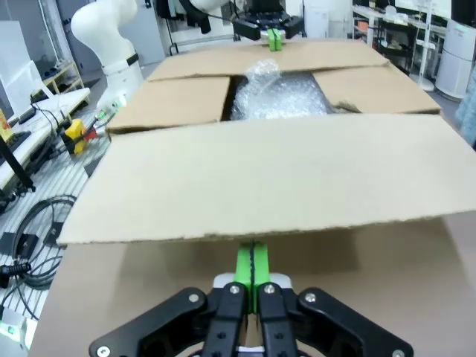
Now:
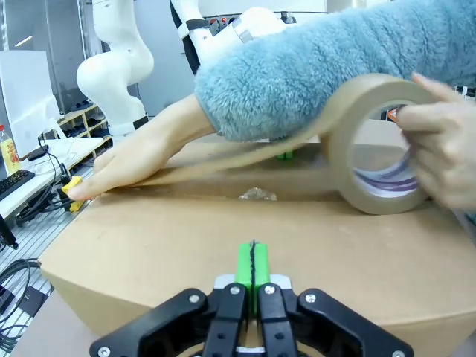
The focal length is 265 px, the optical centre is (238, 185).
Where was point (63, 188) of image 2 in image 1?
[66, 131]
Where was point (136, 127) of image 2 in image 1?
[129, 64]
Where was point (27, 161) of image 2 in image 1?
[18, 124]
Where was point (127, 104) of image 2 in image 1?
[119, 44]
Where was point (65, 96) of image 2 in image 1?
hidden
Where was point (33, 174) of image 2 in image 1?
[29, 132]
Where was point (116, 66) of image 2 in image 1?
[107, 12]
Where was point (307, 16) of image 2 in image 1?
out of view
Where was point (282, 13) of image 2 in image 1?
out of view
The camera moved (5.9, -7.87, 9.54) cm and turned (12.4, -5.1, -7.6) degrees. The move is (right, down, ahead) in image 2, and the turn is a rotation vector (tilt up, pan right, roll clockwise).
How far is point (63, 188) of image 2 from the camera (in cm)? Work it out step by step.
In image 1: (66, 131)
Lens distortion: too large to triangulate
Estimated depth ~ 62.8 cm
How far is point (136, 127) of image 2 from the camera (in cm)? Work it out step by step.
In image 1: (129, 64)
Lens distortion: too large to triangulate
Estimated depth ~ 66.1 cm
